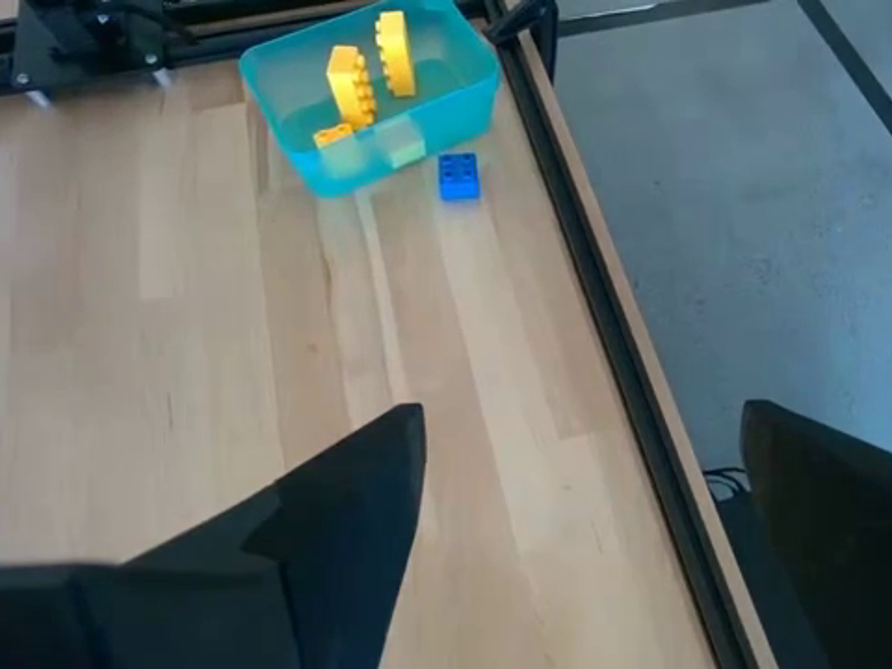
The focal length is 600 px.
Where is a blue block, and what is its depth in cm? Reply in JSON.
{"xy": [459, 177], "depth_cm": 49.9}
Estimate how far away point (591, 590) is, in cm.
38.8
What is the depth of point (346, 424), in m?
0.429
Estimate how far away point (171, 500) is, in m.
0.403
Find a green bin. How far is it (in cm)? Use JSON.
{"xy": [372, 91], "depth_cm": 52.3}
